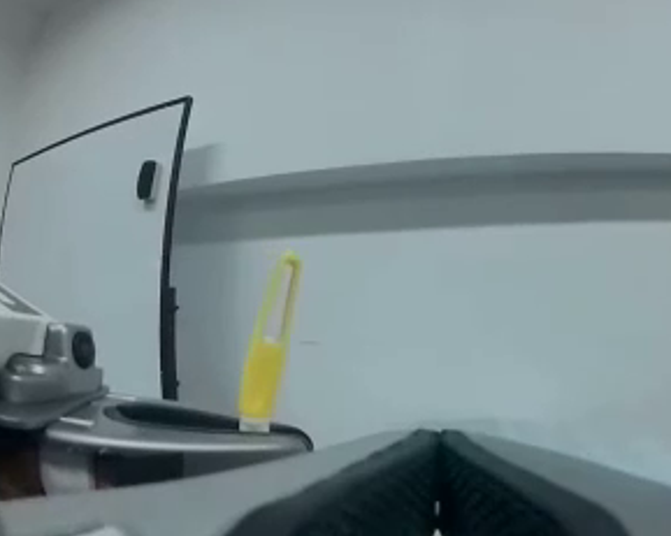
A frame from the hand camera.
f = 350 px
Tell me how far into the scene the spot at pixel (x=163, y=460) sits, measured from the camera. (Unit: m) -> 0.13 m
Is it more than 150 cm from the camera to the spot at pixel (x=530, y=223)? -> nope
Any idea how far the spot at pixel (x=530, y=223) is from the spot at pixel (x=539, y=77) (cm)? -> 45 cm
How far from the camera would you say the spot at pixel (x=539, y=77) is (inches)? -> 32 in
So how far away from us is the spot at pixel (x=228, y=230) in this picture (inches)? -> 52 in
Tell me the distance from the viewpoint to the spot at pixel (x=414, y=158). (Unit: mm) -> 924 mm
